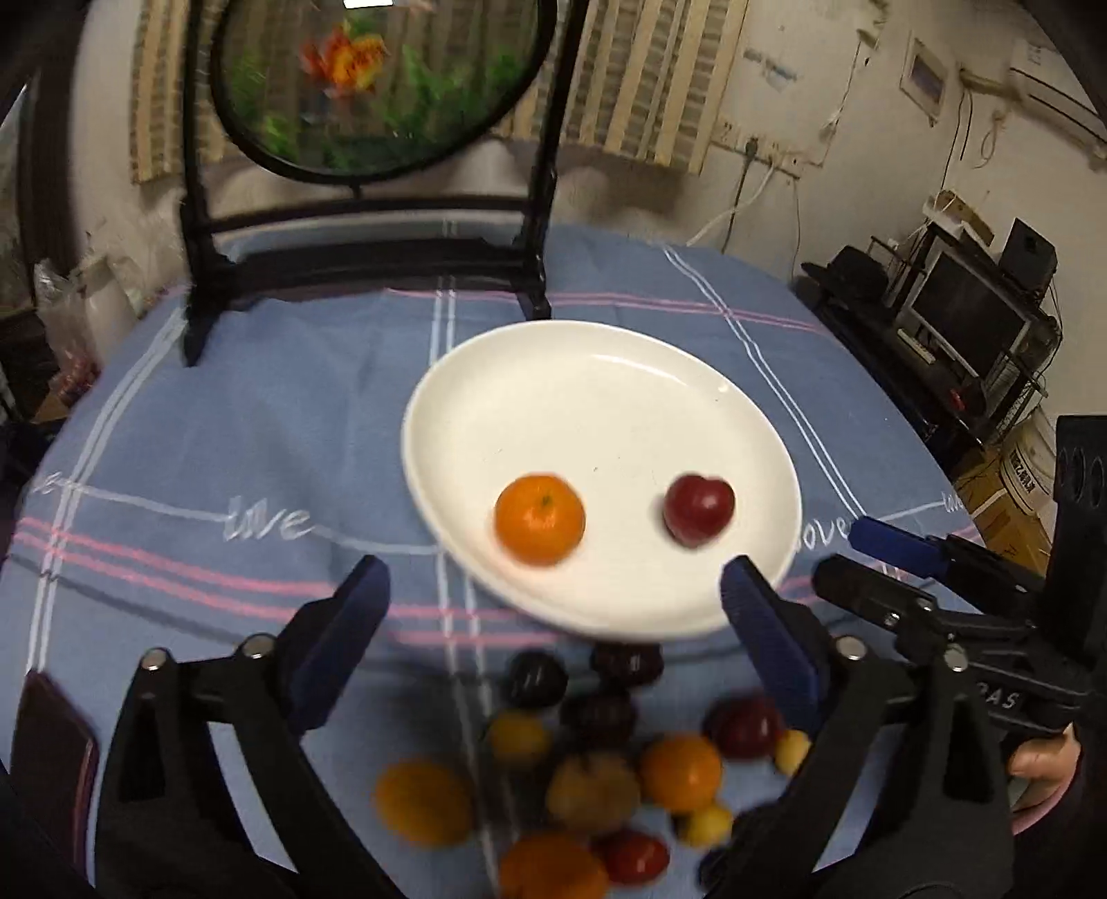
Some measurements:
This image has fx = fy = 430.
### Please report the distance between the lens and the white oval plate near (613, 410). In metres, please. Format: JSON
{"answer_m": 0.310}

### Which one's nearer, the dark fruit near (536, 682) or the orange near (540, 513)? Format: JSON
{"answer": "dark fruit"}

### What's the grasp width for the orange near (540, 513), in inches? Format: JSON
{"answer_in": 1.7}

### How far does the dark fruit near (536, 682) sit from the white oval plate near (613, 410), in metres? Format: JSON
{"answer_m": 0.202}

